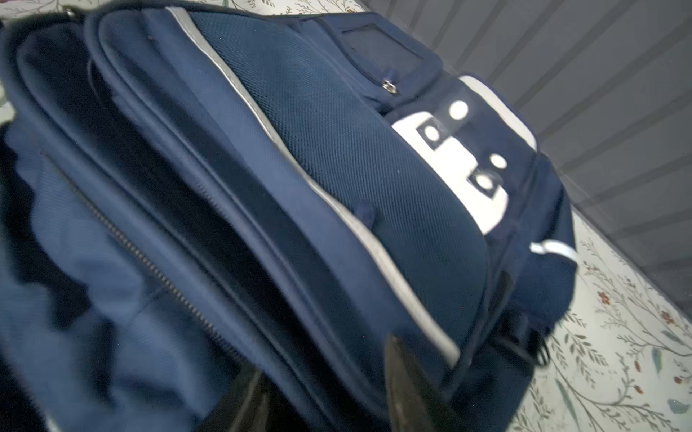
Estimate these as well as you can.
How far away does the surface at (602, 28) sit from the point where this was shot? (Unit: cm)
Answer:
Approximately 28.3cm
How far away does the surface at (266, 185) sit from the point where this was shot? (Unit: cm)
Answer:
Approximately 11.2cm
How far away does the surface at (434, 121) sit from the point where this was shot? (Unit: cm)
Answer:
Approximately 23.7cm
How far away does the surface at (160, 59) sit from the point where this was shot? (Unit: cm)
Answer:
Approximately 11.8cm
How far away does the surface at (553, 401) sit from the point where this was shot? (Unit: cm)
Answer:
Approximately 22.3cm
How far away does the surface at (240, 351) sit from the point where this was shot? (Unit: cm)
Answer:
Approximately 8.2cm
